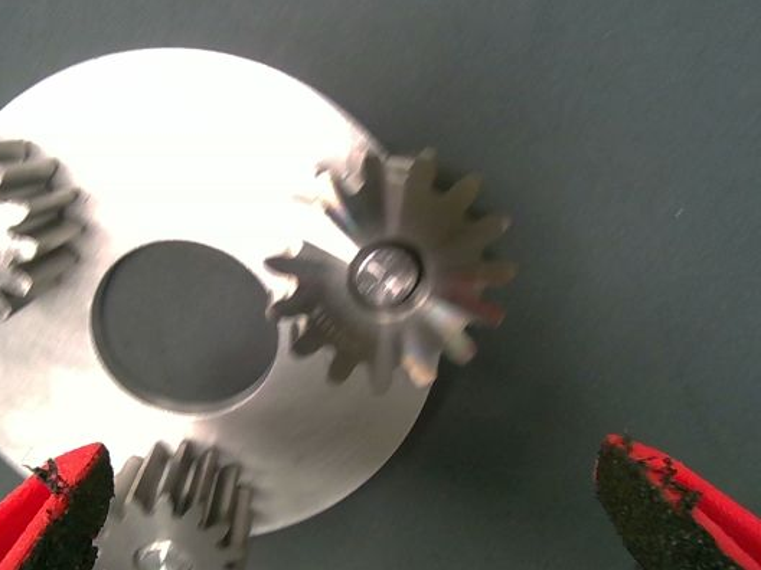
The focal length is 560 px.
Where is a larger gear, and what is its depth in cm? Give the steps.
Pixel: (394, 307)
Endpoints: (334, 351), (476, 178)
Span in the image = √((476 - 334)² + (351 - 178)²) = 224 px
True span ≈ 4.3 cm
Distance from the camera = focal length · true span / span in the image = 560 · 4.3 / 224 = 10.8 cm
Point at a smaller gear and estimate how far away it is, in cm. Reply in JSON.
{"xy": [173, 541], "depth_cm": 14.1}
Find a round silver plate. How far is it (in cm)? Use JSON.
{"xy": [205, 148], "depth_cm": 13.1}
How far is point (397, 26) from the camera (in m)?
0.13
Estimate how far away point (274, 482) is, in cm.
16.6
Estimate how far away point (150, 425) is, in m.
0.16
